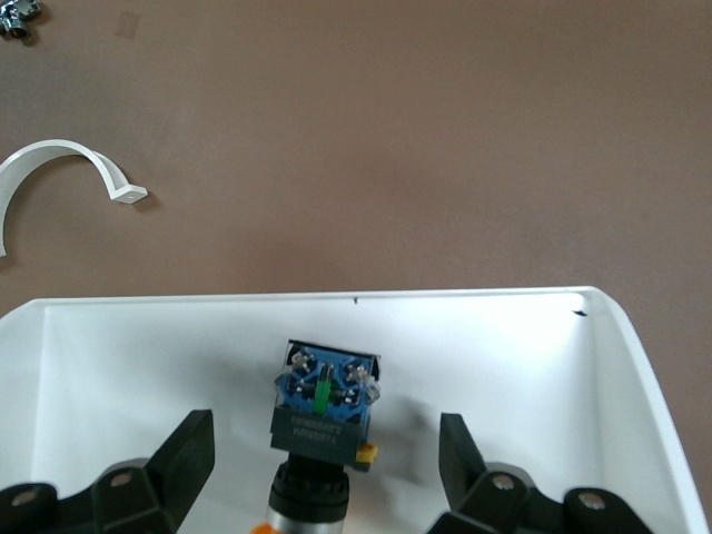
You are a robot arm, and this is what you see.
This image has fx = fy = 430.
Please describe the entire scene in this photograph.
A white bin rests on a plain brown surface, and inside it is a component with a blue and black block, a black collar and a metallic section. Two black gripper fingers enter from the lower edge of the view on either side of the component. A curved white piece and part of a shiny metallic object lie on the brown surface to the left.
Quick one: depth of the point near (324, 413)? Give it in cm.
15.8 centimetres.
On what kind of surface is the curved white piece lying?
It is lying on a plain brown surface.
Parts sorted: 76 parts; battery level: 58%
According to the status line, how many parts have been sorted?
The status line states that 76 parts have been sorted.
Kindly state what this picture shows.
The picture shows a black two-fingered gripper over a white bin that holds a blue and black component with a metallic section.
